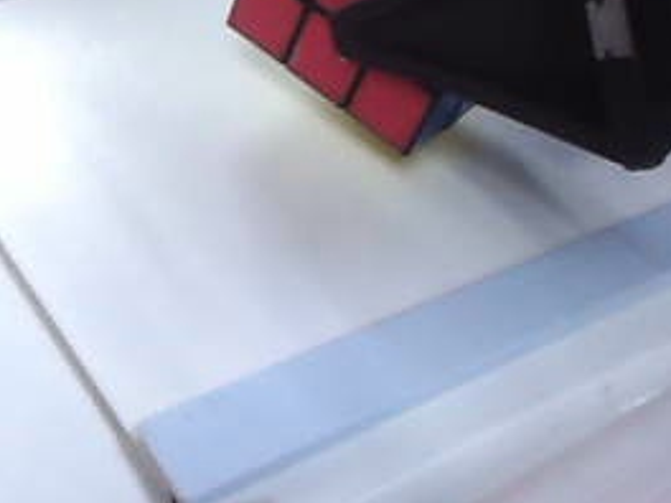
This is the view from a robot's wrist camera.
Please give distance of point <230, 80> from point <453, 321>.
A: 197 millimetres B: 93 millimetres C: 21 millimetres D: 44 millimetres
B: 93 millimetres
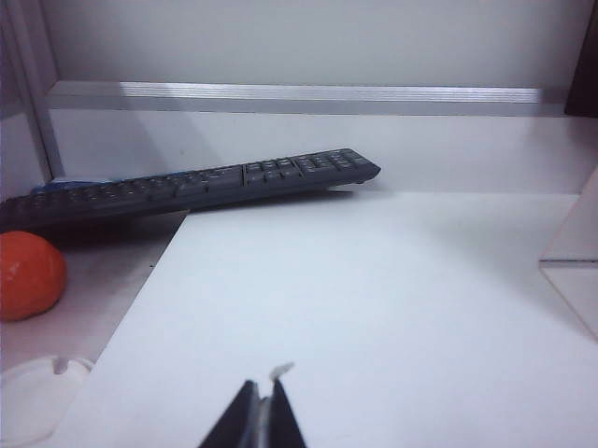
Please give distance of point <220, 259> from point <413, 351>.
A: 120 millimetres B: 177 millimetres
B: 177 millimetres
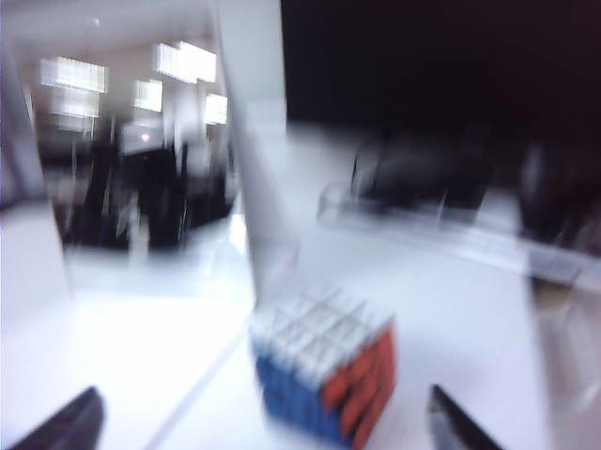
Please give distance of point <535, 372> from point <526, 241>.
A: 155 millimetres B: 87 millimetres C: 49 millimetres
A: 155 millimetres
